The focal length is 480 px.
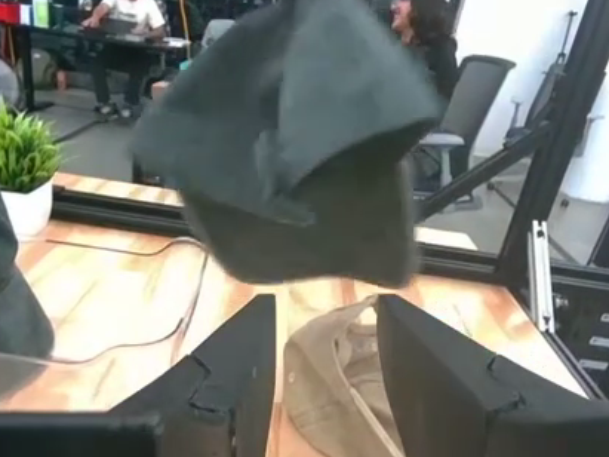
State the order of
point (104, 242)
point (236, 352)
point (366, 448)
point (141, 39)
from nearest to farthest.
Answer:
1. point (236, 352)
2. point (366, 448)
3. point (104, 242)
4. point (141, 39)

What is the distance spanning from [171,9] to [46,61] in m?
1.316

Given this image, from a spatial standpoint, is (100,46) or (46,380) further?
(100,46)

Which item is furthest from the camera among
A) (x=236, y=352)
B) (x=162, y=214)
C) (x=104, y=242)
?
(x=162, y=214)

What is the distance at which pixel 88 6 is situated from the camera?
3943mm

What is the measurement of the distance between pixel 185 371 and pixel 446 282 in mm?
678

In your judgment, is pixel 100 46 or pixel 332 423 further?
pixel 100 46

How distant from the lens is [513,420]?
57mm

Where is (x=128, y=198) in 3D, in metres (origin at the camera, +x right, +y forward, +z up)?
(-0.293, 0.785, 0.050)

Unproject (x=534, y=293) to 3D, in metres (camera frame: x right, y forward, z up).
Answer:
(0.310, 0.656, -0.087)

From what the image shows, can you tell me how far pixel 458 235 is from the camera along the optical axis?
0.868m

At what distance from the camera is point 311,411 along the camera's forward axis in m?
0.390

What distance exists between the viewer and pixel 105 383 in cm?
41.4

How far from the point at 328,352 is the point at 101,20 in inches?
166.24

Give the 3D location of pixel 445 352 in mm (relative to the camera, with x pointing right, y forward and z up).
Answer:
(22, 76, -20)

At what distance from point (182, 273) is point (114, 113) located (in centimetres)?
421.9

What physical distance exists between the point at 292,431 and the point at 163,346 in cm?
15.9

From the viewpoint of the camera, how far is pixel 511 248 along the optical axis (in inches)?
27.73

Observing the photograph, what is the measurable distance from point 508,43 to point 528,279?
387.0 centimetres

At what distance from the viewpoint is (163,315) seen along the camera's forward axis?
522 millimetres

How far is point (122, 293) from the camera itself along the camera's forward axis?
0.548 meters

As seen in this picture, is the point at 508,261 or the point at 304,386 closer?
the point at 304,386

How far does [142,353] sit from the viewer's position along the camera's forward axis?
45.7 centimetres
